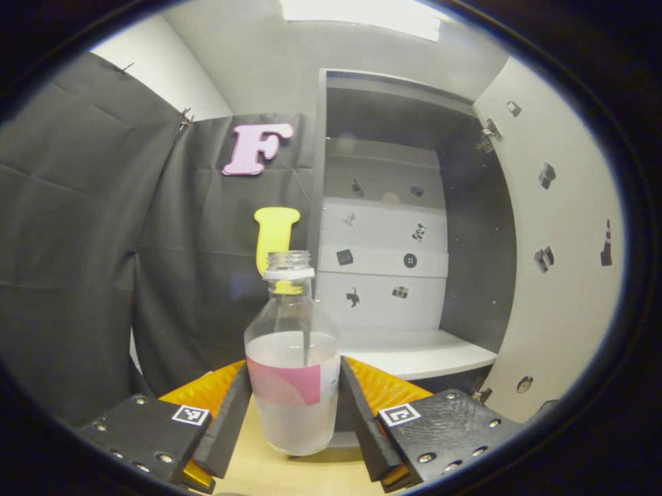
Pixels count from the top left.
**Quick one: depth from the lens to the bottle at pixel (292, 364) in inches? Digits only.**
3.8

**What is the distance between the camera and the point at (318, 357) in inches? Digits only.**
4.1

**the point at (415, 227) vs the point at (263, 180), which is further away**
point at (263, 180)

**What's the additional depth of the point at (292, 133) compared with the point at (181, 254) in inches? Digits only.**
8.8

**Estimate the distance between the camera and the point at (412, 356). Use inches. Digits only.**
14.5

